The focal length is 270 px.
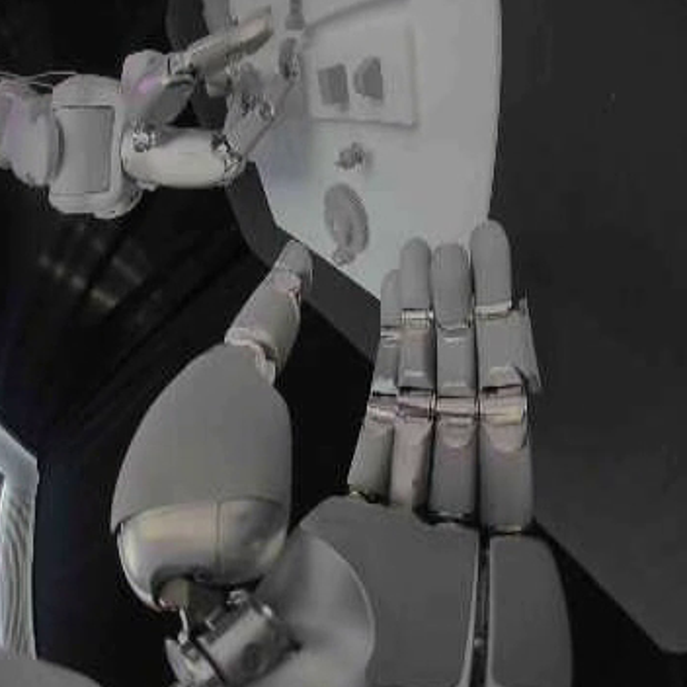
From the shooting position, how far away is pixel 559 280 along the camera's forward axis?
0.127m

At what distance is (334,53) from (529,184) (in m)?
0.152

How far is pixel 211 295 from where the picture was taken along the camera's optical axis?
4.396 feet

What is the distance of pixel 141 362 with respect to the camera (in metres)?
1.200

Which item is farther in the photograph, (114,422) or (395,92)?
(114,422)

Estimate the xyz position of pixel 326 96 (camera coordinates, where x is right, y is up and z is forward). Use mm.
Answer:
(-11, 145, 159)

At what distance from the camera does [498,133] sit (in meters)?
0.113

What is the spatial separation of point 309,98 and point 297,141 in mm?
62

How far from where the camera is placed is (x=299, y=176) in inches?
12.06

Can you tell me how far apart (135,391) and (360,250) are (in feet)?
4.579

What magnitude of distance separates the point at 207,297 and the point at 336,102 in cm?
140.3

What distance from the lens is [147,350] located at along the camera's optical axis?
1.240 meters

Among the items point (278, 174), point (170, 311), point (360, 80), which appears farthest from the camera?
point (170, 311)

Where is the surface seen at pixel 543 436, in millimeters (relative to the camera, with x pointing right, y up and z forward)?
(186, -68, 196)

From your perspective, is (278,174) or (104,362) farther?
(104,362)

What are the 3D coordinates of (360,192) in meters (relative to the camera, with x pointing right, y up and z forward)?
(0.016, 0.114, 0.231)

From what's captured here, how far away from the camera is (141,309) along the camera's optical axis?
122.2 centimetres

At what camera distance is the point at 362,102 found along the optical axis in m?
0.160

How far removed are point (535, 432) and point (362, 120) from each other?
26.6 centimetres

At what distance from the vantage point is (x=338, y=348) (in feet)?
3.212

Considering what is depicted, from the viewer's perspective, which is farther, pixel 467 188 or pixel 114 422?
pixel 114 422

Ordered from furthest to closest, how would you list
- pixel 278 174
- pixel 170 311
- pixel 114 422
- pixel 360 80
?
pixel 170 311 > pixel 114 422 > pixel 278 174 > pixel 360 80

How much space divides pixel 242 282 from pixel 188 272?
1.155 ft
